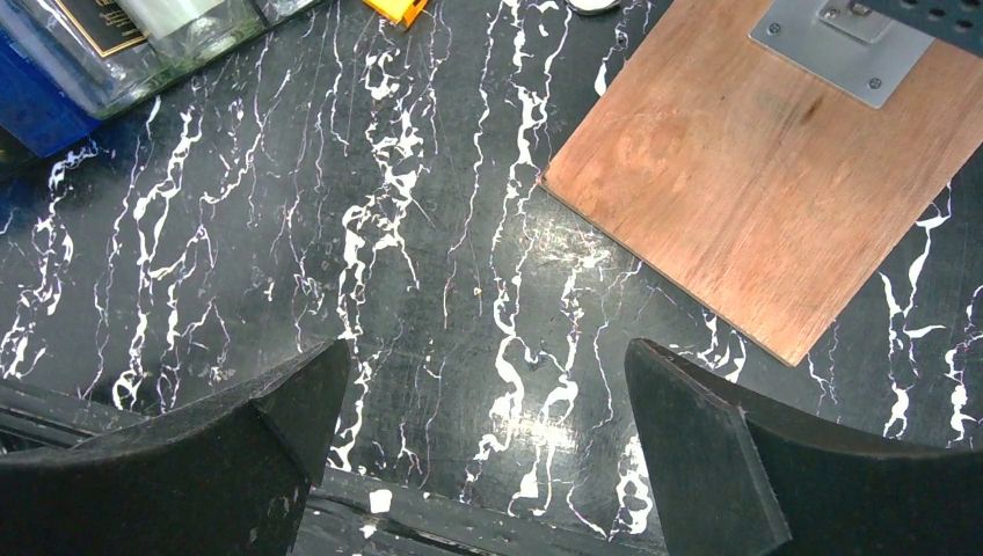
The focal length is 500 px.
Are your fingers closer to the wine bottle at (x=80, y=37) or the wooden board at (x=759, y=182)?
Answer: wooden board
